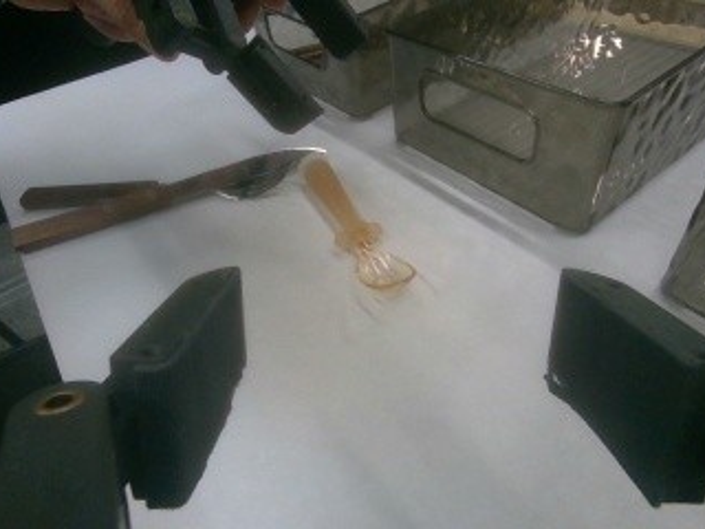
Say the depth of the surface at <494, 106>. 25.2 cm
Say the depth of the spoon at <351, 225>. 27.7 cm
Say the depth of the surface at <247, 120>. 38.7 cm
